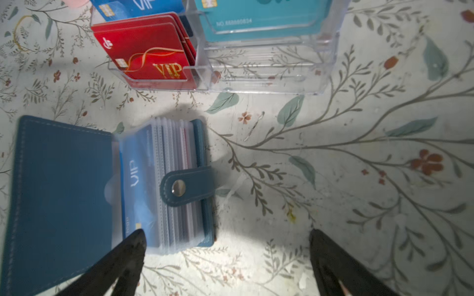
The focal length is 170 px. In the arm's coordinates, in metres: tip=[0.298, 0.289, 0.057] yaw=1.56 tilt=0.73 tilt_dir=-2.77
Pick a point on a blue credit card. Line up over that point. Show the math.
Blue credit card: at (140, 215)
Spot straight below the gripper: (243, 220)
Gap right in the picture ≈ -0.071 m
Gap up in the picture ≈ 0.006 m
Picture right, in the arm's axes = (cos(yaw), sin(yaw)) = (cos(1.56), sin(1.56)) = (0.011, 1.000)
Picture up, in the arm's axes = (-sin(yaw), cos(yaw)) = (-1.000, 0.011)
Move = gap right * picture right + gap up * picture up = -0.071 * (0.011, 1.000) + 0.006 * (-1.000, 0.011) = (-0.007, -0.071) m
New position = tip + move = (0.298, 0.289) + (-0.007, -0.071) = (0.291, 0.218) m
Distance to move = sqrt((-0.007)^2 + (-0.071)^2) = 0.071 m
Lined up to begin with (within 0.02 m)? 0.071 >= 0.02, so no
